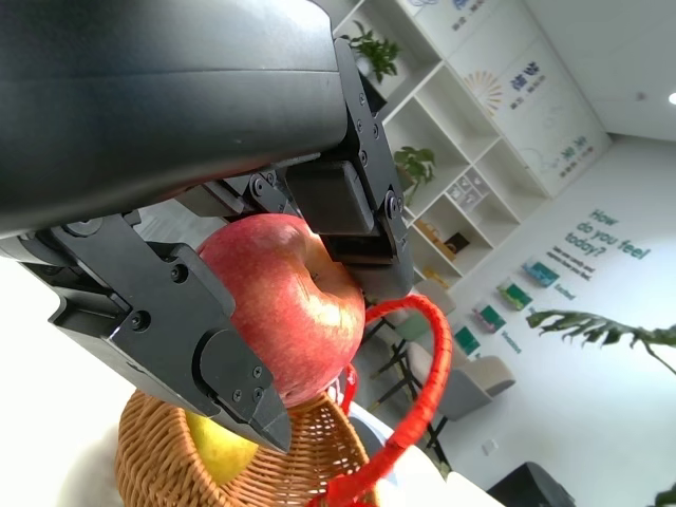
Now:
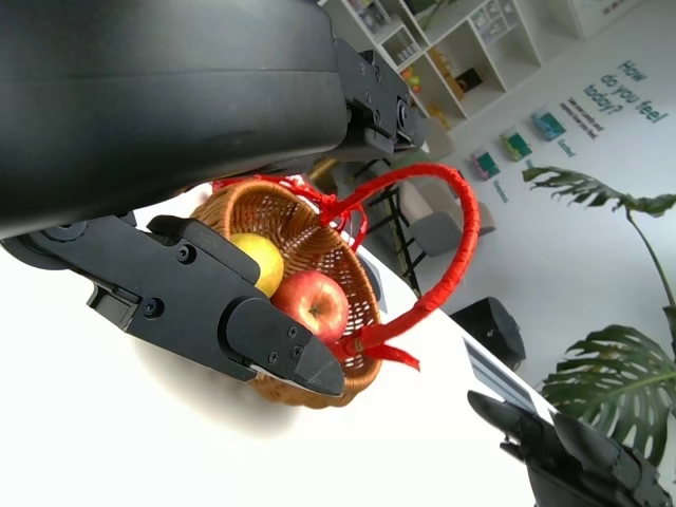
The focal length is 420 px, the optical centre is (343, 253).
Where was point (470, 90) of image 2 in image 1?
[460, 251]
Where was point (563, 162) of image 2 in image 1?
[565, 304]
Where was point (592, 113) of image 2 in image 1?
[579, 257]
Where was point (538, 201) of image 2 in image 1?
[550, 346]
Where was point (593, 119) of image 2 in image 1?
[581, 263]
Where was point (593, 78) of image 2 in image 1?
[569, 227]
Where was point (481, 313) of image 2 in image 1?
[522, 484]
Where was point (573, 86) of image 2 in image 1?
[553, 236]
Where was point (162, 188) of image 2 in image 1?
on the gripper
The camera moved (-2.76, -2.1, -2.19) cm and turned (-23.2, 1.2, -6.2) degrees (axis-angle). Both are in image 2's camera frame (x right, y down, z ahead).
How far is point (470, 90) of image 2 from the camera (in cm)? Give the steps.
Match in image 1: (460, 251)
Lens distortion: small
With the camera's turn undone = (460, 251) rotated by (23.2, -1.2, 6.2) degrees = (469, 85)
Shift in y = 85 - 90 = -5 px, too small to triangulate
Depth ~ 393.5 cm
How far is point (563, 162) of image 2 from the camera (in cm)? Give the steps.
Match in image 1: (565, 304)
Lens distortion: small
With the camera's turn undone = (565, 304) rotated by (23.2, -1.2, 6.2) degrees = (561, 155)
Shift in y = 155 - 162 = -7 px, too small to triangulate
Depth ~ 300.5 cm
